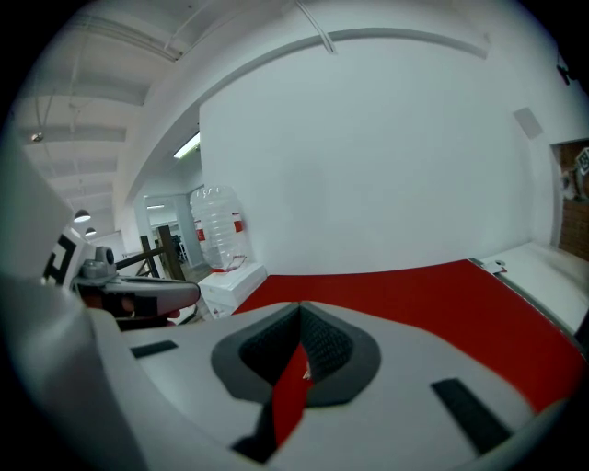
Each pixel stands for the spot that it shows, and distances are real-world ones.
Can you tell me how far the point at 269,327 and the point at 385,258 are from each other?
71.9cm

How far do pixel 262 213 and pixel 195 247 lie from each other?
178.94 inches

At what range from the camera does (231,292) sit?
1.892ft

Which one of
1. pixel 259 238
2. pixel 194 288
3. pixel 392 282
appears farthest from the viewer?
pixel 259 238

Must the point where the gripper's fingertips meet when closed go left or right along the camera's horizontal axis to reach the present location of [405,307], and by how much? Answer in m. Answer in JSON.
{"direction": "right", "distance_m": 0.386}

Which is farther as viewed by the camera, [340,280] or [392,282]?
[340,280]

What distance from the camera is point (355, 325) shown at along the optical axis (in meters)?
0.066

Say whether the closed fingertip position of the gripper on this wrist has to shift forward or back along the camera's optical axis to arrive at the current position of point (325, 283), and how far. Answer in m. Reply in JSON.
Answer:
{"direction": "forward", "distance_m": 0.547}

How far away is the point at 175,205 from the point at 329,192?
4924mm

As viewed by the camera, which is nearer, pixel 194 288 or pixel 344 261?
pixel 194 288

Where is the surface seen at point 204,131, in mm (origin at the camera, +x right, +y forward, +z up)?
(-697, 791, 775)

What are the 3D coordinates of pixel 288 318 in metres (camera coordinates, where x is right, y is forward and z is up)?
(-0.006, 0.086, -0.058)

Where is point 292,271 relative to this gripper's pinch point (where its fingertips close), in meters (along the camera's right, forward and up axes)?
(-0.023, 0.691, -0.169)

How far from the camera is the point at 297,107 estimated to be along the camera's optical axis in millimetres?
583

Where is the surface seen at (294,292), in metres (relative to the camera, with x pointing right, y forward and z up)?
(-0.016, 0.630, -0.281)

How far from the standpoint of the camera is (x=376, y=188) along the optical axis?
0.569m

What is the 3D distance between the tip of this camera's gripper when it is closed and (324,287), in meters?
0.577

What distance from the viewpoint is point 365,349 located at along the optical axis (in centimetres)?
4.5

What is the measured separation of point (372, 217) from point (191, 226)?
16.616 ft

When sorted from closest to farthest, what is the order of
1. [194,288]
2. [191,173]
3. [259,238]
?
1. [194,288]
2. [259,238]
3. [191,173]

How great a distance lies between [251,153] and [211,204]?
37.5 cm

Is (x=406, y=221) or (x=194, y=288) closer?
(x=194, y=288)

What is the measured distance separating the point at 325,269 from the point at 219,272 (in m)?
0.592

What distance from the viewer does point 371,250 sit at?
2.084 feet

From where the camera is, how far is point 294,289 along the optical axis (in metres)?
0.659

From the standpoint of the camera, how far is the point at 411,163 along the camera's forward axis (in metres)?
0.490

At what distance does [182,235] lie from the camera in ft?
11.966
